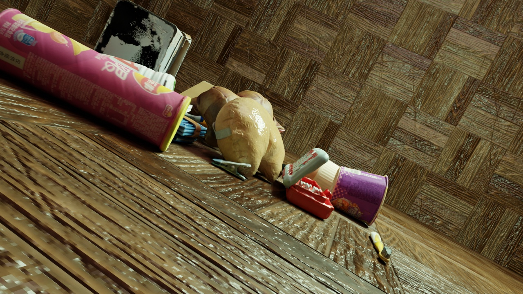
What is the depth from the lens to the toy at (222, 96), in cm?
76.9
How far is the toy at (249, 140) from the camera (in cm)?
65.6
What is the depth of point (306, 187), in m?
0.59
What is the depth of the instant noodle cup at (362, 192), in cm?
77.6
